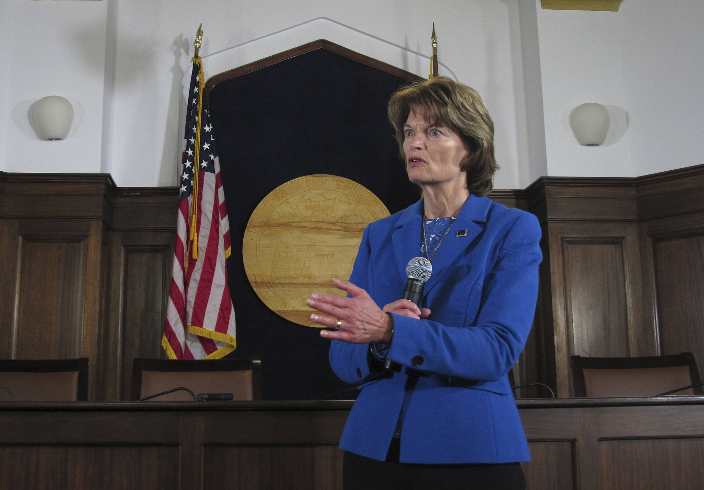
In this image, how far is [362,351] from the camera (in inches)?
48.9

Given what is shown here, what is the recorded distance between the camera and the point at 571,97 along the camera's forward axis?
15.9ft

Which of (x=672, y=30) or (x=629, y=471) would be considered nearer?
(x=629, y=471)

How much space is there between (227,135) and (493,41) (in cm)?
226

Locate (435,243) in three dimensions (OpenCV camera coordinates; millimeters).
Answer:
(175, -4, 1380)

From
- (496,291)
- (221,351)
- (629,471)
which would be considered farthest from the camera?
(221,351)

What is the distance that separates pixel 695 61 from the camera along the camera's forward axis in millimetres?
4637

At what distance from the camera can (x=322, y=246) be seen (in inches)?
189

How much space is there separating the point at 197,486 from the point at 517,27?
449 centimetres

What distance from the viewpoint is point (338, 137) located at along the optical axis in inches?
196

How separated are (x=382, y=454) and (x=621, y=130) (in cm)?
433

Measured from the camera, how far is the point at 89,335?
14.1 feet

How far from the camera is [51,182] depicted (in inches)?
175

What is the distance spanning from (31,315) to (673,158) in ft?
14.9

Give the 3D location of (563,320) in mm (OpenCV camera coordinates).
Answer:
(1450, 516, 4480)

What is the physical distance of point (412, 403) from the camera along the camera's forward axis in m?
1.16

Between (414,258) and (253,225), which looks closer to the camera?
(414,258)

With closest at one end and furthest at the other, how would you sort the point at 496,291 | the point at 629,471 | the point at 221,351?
the point at 496,291 → the point at 629,471 → the point at 221,351

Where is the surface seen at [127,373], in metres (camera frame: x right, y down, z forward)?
(-1.57, 0.89, 4.55)

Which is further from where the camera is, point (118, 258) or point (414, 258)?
point (118, 258)

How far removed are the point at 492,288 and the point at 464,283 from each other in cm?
5

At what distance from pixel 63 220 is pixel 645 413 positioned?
378 cm

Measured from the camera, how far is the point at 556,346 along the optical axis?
4.41 metres
